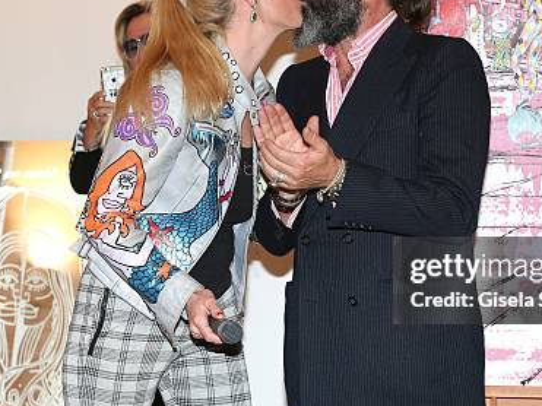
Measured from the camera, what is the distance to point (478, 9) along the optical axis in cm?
323

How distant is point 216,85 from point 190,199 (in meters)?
0.23

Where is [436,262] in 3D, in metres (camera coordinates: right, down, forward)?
(0.39, 0.14, 2.70)

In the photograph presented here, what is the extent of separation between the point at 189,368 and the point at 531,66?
1.43 m

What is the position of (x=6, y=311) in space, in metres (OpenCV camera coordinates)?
(-0.91, 0.38, 3.98)

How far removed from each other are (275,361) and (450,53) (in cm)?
143

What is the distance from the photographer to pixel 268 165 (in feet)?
7.15

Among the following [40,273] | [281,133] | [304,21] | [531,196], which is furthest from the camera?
[40,273]

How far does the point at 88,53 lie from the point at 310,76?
174cm

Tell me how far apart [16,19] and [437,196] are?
249 centimetres

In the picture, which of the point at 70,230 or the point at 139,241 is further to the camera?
the point at 70,230

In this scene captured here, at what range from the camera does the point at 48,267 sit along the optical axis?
398 centimetres

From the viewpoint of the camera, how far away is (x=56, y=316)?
12.9 feet

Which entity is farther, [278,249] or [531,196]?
[531,196]

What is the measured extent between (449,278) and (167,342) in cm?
75

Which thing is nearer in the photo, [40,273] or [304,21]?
[304,21]

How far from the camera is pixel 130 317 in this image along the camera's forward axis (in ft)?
7.49

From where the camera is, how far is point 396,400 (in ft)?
7.45

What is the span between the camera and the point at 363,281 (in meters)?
2.32

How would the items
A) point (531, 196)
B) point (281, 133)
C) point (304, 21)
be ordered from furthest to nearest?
point (531, 196) → point (304, 21) → point (281, 133)

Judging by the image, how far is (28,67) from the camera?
13.9ft

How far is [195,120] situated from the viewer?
2.25 metres

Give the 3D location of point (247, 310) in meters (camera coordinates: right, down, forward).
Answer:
(-0.07, 0.33, 3.48)
